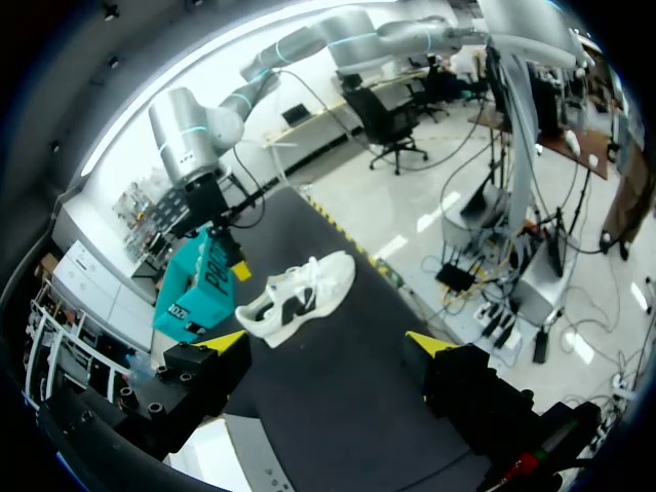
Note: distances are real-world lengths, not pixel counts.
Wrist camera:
need distance the point at column 236, row 353 to the point at column 376, row 103
A rough figure will do.
=> 203 cm or so.
depth check: the point at column 376, row 103 vs the point at column 445, row 144, which is farther
=> That would be the point at column 445, row 144.
How far from the camera would you say the point at column 411, row 316 is? A rough figure will do.
=> About 38 cm.
